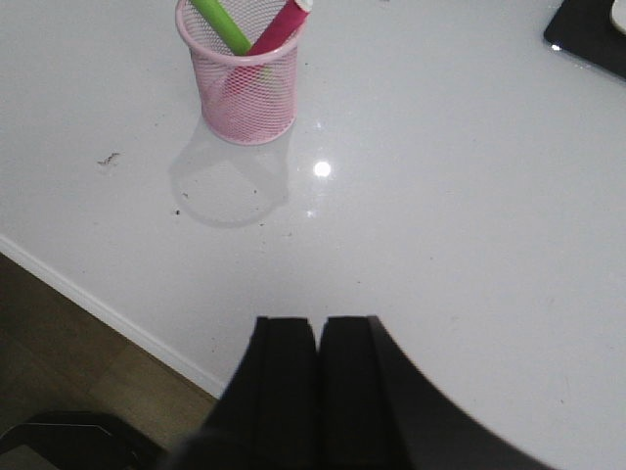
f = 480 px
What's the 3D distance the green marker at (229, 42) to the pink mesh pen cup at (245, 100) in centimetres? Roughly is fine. They're about 4 cm apart.
